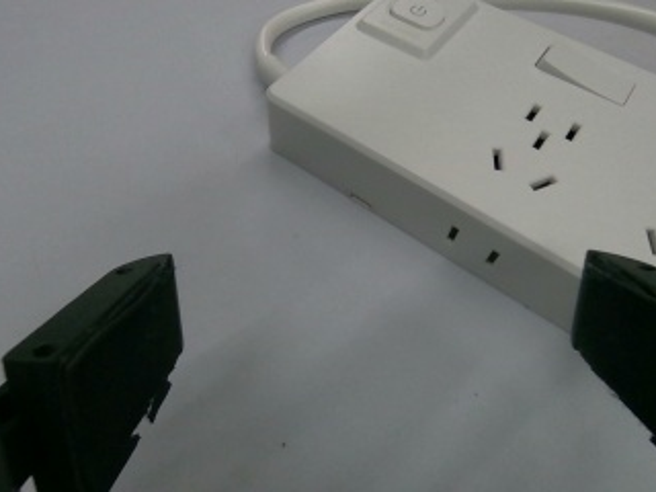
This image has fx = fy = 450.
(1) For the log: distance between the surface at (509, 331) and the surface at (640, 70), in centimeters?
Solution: About 10 centimeters.
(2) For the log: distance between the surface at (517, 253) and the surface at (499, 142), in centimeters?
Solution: About 3 centimeters.
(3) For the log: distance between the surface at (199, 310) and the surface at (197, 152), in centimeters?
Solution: About 6 centimeters.
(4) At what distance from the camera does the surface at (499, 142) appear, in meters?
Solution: About 0.13 meters.
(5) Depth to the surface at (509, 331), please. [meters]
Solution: About 0.12 meters.
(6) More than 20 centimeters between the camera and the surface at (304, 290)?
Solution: No.
